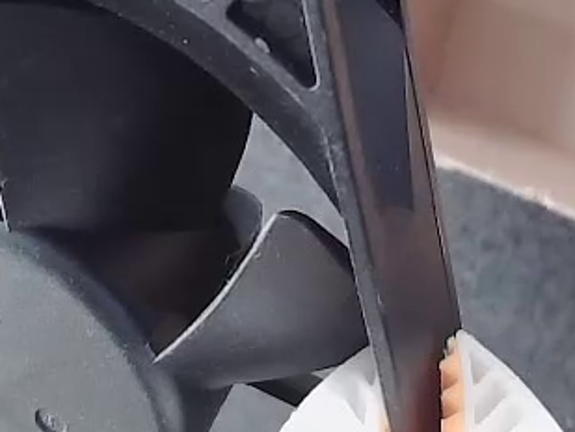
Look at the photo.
What is the distance between the camera and the point at (501, 356)? Roughly is fine. Answer in a sentence.
=> It's about 35 cm away.
Please tell me the depth of the point at (334, 73) as seen from the camera. Roughly is fine. Answer in a sentence.
=> Its depth is about 11 cm.
What distance is the point at (494, 45) from the camera at? Roughly is fine. Answer in a sentence.
=> The depth is 34 cm.
Depth reading at the point at (536, 367)? Roughly is fine. Answer in a sentence.
=> I'd estimate 34 cm.
How far off is the point at (334, 73) from the point at (529, 222)? Roughly is fine. Tell me briefly.
=> Close to 24 cm.
Estimate how far from the lens the point at (475, 304) is. Roughly is fine. Tell me briefly.
=> Looks like 35 cm.
Let me know whether the point at (574, 32) is farther from the camera than 69 cm. Yes or no?
=> no
